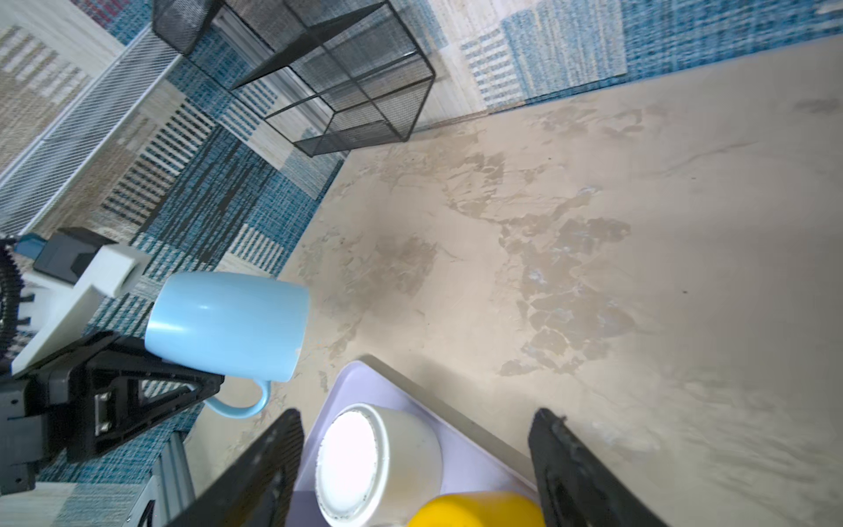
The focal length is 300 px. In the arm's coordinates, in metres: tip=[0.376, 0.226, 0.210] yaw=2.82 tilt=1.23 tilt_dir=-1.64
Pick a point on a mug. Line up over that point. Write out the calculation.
Mug: pixel (228, 324)
Spot straight below the gripper: (566, 475)
Offset right in the picture: about -0.174 m
Offset up in the picture: about 0.089 m
Picture right, in the arm's axes = (cos(yaw), sin(yaw)) = (cos(2.82), sin(2.82)) = (-0.949, 0.316)
Picture up, in the arm's axes = (-sin(yaw), cos(yaw)) = (-0.316, -0.949)
Move = offset right * picture right + offset up * picture up = -0.174 * (-0.949, 0.316) + 0.089 * (-0.316, -0.949) = (0.137, -0.139) m
Goal = tip + move = (0.376, 0.226) + (0.137, -0.139) = (0.513, 0.087) m
Distance to move = sqrt(0.137^2 + (-0.139)^2) = 0.195 m
Lined up to begin with (within 0.02 m)? 0.195 >= 0.02, so no
